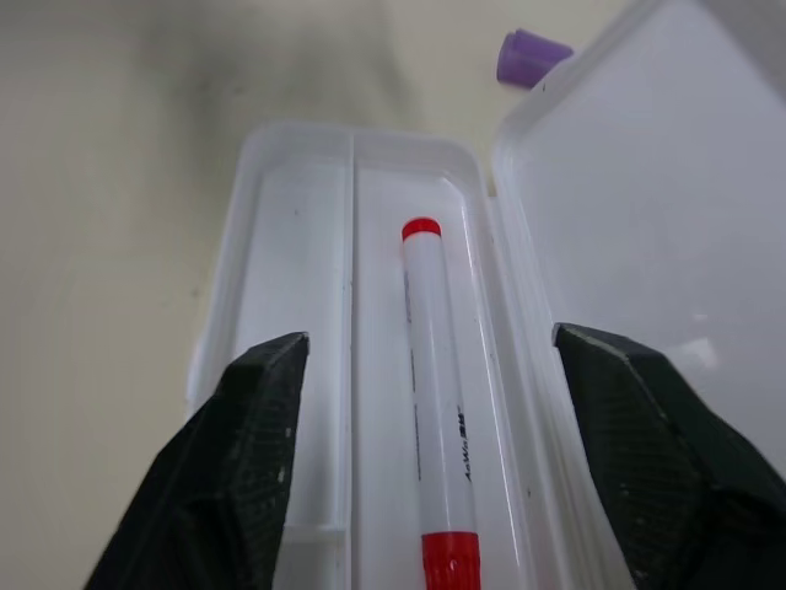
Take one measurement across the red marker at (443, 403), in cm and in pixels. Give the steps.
True size ~ 1.4 cm
Edge pixels: (415, 405), (462, 402)
Apparent size = sqrt((462 - 415)**2 + (405 - 402)**2) = 47 px
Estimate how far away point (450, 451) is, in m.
0.137
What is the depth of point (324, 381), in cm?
15.1
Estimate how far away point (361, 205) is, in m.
0.194
